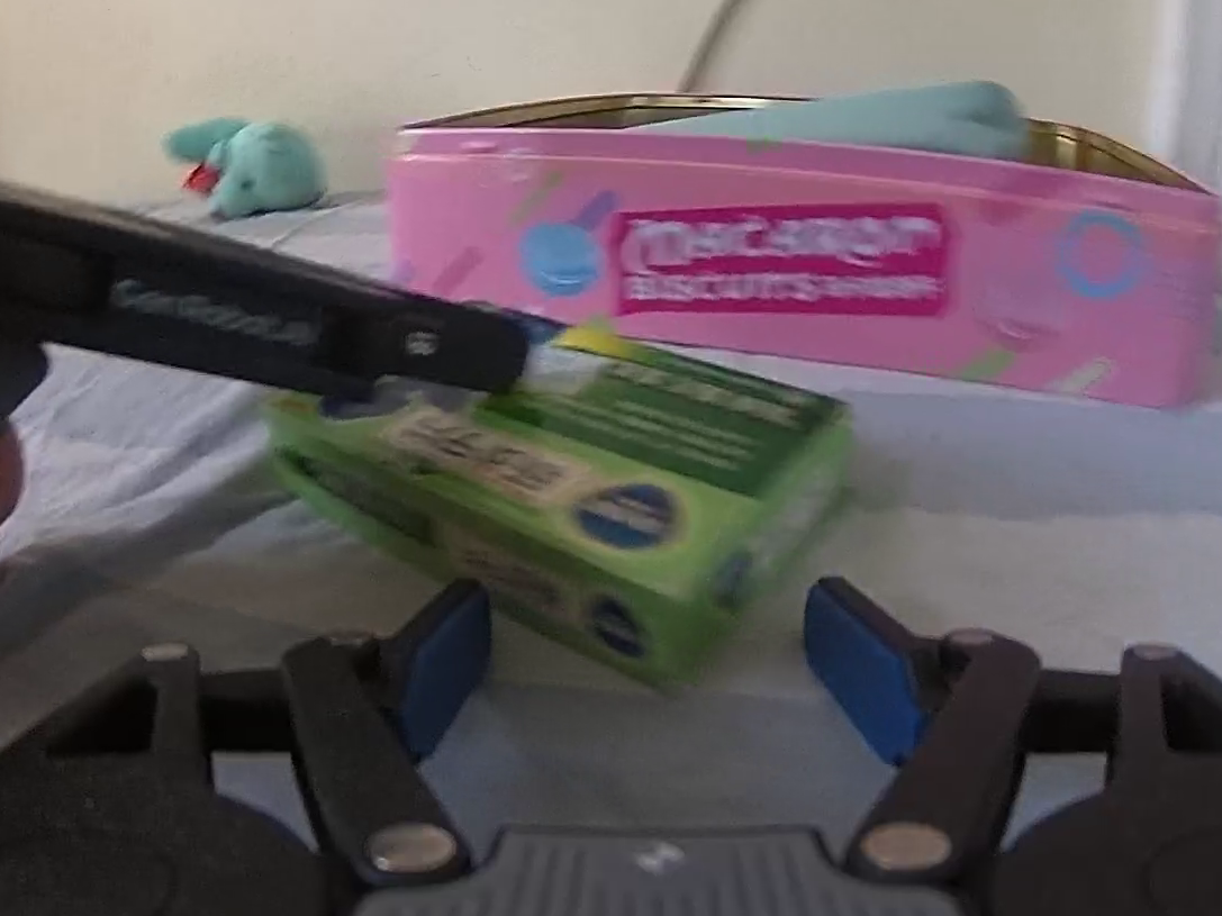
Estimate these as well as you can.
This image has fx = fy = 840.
### Which side should I shove the pink biscuit tin at (1066,268) from, left or right, so it slides out of the frame across the closer side edge?
left

### Is it true that the green packet at (635,491) is closer to the camera than the teal plush toy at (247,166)?
yes

### Shove the teal plush toy away from the green packet at (635,491): does it go left or right in this picture?
left

### If a sheet were pulled sideways across the picture so it covered the teal plush toy before the green packet at (635,491), which side would it come from, right or left?
left

### Which wording, closer to or farther from, turns 'the green packet at (635,491) is ___ the lens than the teal plush toy' into a correct statement?
closer to

### A horizontal line sweeps down the photo from the top edge. Which of the green packet at (635,491) or the teal plush toy does it touch first?
the teal plush toy

